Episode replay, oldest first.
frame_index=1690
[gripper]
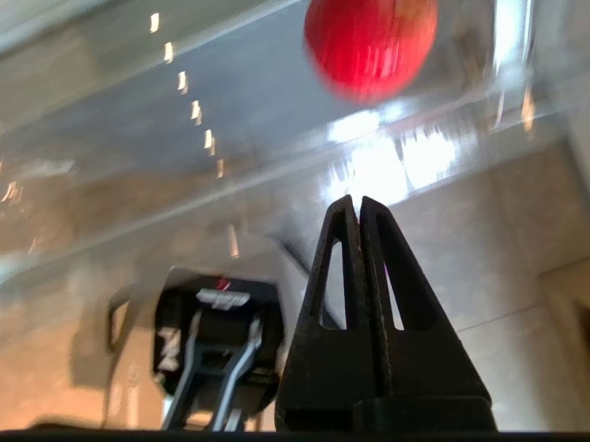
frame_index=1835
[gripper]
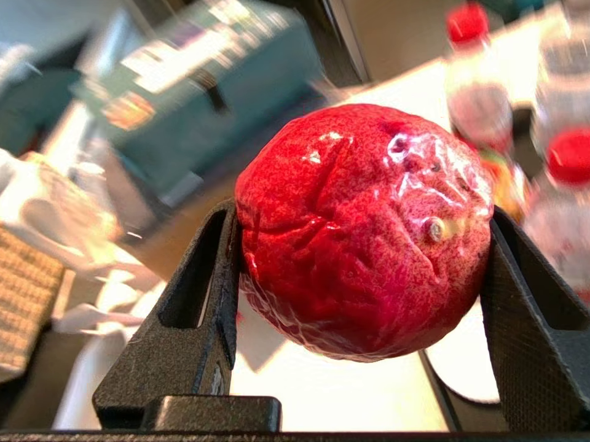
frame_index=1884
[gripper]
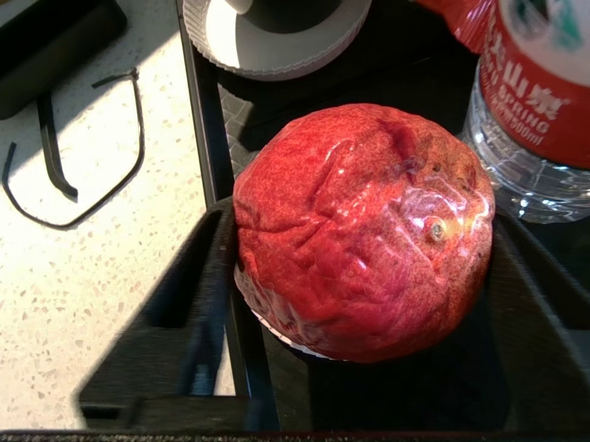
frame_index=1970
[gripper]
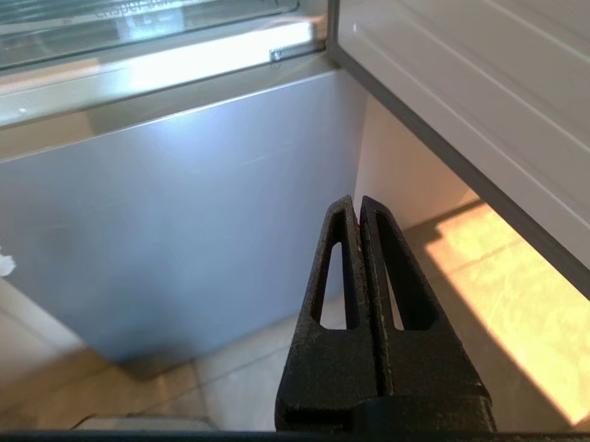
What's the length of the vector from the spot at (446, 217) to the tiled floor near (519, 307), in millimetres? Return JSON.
{"estimate_mm": 376}
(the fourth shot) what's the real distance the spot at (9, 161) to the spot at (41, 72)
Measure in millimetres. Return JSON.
{"estimate_mm": 117}
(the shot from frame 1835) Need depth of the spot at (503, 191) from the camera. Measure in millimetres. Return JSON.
{"estimate_mm": 376}
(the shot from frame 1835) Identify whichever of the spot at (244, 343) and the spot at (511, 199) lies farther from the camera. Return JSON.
{"estimate": "spot at (244, 343)"}
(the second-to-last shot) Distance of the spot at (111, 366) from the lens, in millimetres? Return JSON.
{"estimate_mm": 69}
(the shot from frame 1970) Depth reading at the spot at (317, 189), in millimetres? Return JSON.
{"estimate_mm": 766}
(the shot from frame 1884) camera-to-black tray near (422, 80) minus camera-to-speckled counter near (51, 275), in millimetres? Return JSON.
{"estimate_mm": -31}
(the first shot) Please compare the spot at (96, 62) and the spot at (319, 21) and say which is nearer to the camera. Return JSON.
{"estimate": "spot at (319, 21)"}
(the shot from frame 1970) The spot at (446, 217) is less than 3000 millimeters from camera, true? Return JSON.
{"estimate": true}
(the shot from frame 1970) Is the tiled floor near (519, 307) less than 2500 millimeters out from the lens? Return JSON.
{"estimate": true}
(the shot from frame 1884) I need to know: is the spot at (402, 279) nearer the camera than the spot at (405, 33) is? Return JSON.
{"estimate": true}
